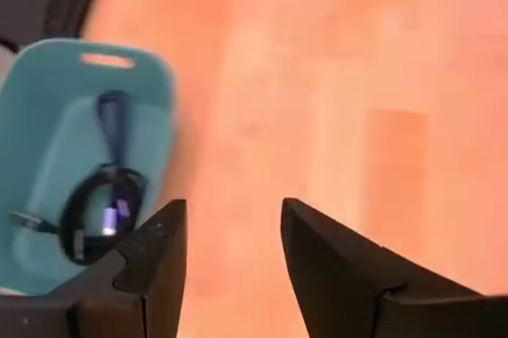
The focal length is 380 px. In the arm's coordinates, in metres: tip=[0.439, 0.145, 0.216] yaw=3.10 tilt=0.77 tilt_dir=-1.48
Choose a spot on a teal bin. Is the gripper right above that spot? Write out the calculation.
Teal bin: pixel (39, 149)
Going straight down, the gripper lands at: (247, 283)
Gap right in the picture ≈ -0.184 m
Gap up in the picture ≈ 0.116 m
Picture right, in the arm's axes = (cos(yaw), sin(yaw)) = (cos(3.10), sin(3.10)) = (-0.999, 0.042)
Picture up, in the arm's axes = (-sin(yaw), cos(yaw)) = (-0.042, -0.999)
Move = gap right * picture right + gap up * picture up = -0.184 * (-0.999, 0.042) + 0.116 * (-0.042, -0.999) = (0.179, -0.124) m
Goal = tip + move = (0.439, 0.145) + (0.179, -0.124) = (0.618, 0.021) m
Length of the move = sqrt(0.179^2 + (-0.124)^2) = 0.218 m
Lined up (within 0.02 m)? 0.218 >= 0.02, so no
